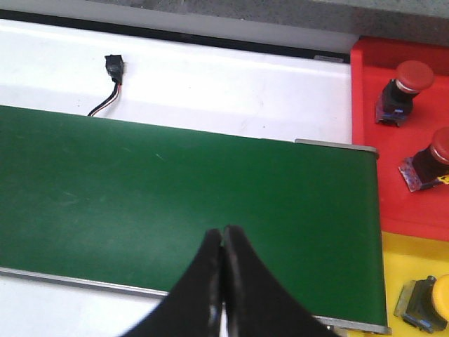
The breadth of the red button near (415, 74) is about 3.6 centimetres.
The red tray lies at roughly 36.6 centimetres from the camera.
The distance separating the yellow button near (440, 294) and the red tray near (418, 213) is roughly 12.0 centimetres.
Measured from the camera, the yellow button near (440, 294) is 26.2 centimetres away.
